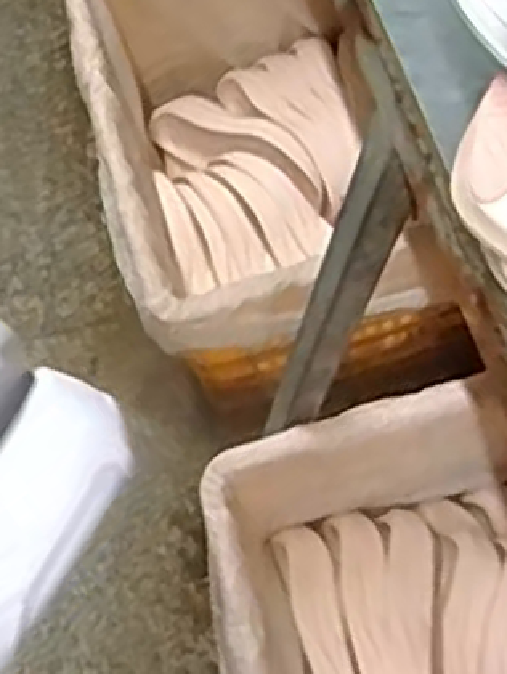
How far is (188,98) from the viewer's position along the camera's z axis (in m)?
1.35

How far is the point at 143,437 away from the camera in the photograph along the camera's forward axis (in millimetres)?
1367

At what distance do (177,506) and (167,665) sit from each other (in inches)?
7.20

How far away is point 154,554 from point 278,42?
660 millimetres

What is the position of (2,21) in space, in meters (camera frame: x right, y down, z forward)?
(-0.423, -0.530, 1.717)

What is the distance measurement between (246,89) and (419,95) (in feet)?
2.75

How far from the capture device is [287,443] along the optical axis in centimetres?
88.5

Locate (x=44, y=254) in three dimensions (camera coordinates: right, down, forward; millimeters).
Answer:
(-311, -123, 1552)

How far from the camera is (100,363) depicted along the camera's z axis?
1442 mm

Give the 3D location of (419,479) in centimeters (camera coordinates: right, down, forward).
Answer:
(16.0, 13.5, 105.3)

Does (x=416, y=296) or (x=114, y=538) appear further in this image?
(x=114, y=538)

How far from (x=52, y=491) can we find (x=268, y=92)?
1.08 meters

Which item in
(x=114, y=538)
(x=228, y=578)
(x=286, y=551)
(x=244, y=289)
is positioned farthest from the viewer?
(x=114, y=538)

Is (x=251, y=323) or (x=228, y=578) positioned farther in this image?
(x=251, y=323)

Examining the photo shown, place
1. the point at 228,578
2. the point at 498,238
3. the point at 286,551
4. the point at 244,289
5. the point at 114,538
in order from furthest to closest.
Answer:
the point at 114,538 → the point at 286,551 → the point at 244,289 → the point at 228,578 → the point at 498,238

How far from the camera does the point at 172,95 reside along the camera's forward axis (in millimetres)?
1364

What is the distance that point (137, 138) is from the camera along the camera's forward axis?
1.09 metres

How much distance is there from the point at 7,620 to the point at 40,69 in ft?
4.97

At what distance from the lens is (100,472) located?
301mm

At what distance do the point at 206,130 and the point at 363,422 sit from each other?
1.884ft

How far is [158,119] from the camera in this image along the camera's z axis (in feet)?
4.40

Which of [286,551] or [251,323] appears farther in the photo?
[286,551]

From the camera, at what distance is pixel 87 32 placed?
3.542 feet
